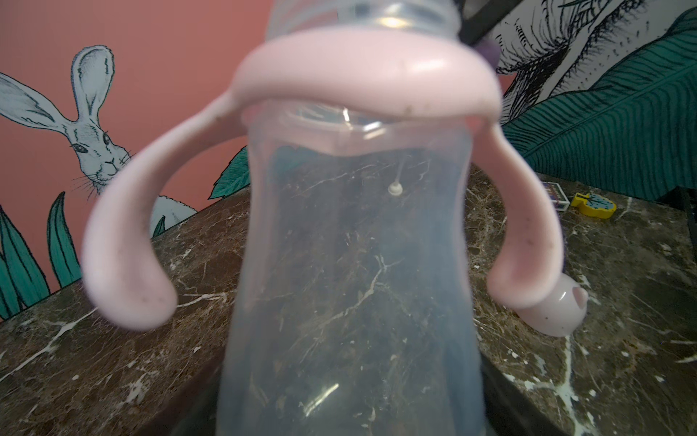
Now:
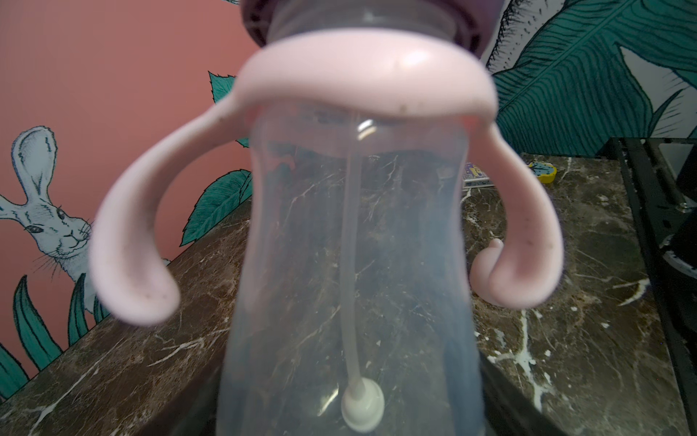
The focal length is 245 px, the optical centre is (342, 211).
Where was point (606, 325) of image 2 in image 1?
[660, 379]
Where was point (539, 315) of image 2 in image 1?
[585, 352]
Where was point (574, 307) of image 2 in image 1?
[625, 353]
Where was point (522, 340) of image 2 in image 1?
[565, 373]
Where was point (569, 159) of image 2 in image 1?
[629, 199]
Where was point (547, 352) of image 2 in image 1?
[592, 392]
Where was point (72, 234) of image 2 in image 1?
[113, 162]
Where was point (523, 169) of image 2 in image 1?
moved
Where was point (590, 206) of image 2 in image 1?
[649, 252]
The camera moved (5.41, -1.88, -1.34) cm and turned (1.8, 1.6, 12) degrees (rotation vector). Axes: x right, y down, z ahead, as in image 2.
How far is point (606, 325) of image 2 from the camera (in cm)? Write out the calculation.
In image 1: (660, 379)
Lens distortion: small, but non-square pixels can throw off triangulation
Depth by eye ≈ 26.7 cm
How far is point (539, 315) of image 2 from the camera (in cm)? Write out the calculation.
In image 1: (585, 352)
Lens distortion: small, but non-square pixels can throw off triangulation
Depth by eye ≈ 28.8 cm
